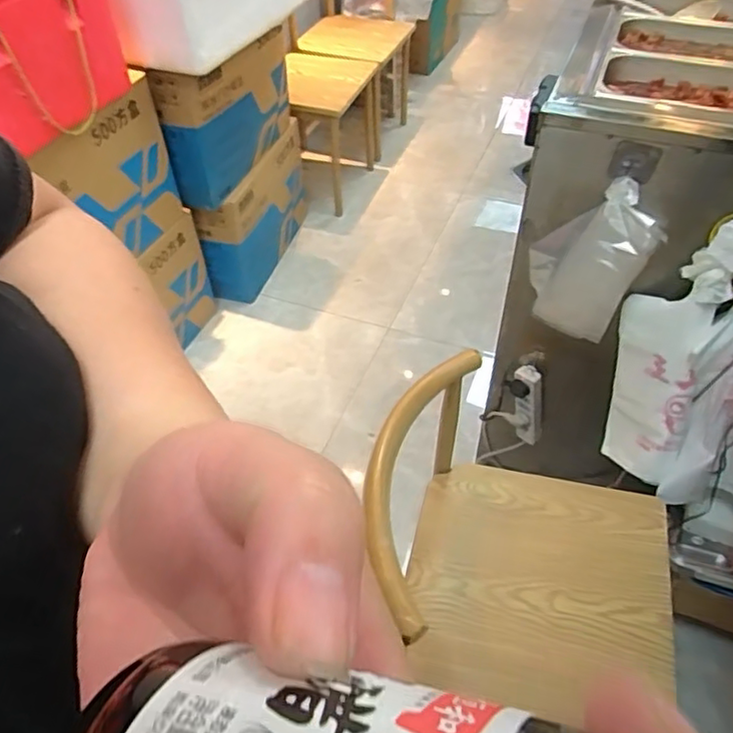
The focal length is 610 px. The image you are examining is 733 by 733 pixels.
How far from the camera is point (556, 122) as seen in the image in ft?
2.882

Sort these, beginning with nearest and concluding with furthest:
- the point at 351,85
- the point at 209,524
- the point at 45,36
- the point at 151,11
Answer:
the point at 209,524
the point at 45,36
the point at 151,11
the point at 351,85

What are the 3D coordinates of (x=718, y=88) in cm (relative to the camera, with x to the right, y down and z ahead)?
(56.1, -44.3, 97.5)

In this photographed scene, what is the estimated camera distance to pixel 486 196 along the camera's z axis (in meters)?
2.313

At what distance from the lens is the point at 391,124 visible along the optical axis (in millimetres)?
2701

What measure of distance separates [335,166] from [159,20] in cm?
127.9

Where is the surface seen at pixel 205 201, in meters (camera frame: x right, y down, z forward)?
(-0.430, -0.441, 1.636)

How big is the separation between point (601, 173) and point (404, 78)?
6.472 ft

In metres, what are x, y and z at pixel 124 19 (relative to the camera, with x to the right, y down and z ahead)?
(-0.499, -0.716, 1.262)

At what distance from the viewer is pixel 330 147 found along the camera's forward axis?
8.219 ft

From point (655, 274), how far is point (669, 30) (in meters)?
0.496

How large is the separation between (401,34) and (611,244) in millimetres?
1789

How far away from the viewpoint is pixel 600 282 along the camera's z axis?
3.097 ft

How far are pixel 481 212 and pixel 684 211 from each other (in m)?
1.435

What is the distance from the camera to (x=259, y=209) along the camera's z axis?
5.859 ft

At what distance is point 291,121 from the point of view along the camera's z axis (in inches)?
77.05

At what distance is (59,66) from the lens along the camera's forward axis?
1117mm

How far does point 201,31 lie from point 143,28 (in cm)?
12.0

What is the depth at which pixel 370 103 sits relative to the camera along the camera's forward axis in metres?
2.608

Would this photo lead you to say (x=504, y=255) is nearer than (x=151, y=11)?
No

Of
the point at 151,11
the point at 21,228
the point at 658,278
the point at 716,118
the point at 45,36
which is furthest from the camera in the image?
the point at 151,11

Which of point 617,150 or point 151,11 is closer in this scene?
point 617,150

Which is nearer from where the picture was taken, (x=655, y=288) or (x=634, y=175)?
(x=634, y=175)
